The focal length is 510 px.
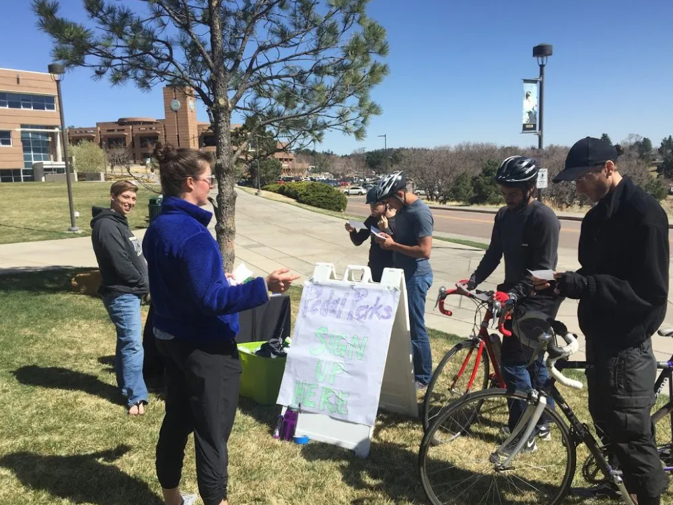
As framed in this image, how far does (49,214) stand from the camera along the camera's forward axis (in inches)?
829

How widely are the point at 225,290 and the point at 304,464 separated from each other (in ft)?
5.48

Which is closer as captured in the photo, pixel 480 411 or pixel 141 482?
pixel 141 482

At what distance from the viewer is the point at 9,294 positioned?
25.2 feet

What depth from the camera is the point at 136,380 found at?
4024mm

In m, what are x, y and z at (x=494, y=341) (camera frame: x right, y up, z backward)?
(1.06, -0.60, -3.45)

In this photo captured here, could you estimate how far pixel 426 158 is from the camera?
4324 cm

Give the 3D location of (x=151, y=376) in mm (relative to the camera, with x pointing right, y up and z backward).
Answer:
(-1232, -825, -3405)

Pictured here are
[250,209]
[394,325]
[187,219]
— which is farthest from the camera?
[250,209]

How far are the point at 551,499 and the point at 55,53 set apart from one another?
19.7 feet

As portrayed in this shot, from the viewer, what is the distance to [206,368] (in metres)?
2.29

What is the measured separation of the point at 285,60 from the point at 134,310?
361cm

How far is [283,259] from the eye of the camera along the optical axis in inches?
459

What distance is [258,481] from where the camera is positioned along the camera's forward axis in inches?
122

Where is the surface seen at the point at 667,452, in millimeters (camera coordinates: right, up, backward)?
(1831, -1108, -2843)

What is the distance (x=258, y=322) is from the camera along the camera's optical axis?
186 inches

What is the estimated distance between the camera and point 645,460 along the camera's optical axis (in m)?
2.45

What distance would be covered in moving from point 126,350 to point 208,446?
6.48 ft

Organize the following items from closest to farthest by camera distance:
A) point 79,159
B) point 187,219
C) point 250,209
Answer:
point 187,219 < point 250,209 < point 79,159

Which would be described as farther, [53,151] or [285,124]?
[53,151]

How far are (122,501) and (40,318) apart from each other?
4375mm

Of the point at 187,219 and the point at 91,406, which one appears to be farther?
the point at 91,406

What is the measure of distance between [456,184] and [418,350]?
36.6m
